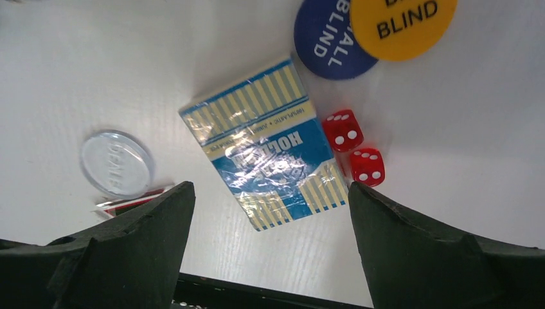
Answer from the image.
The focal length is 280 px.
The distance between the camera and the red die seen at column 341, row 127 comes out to 14.8 cm.
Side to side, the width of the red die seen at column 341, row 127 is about 1.7 cm.
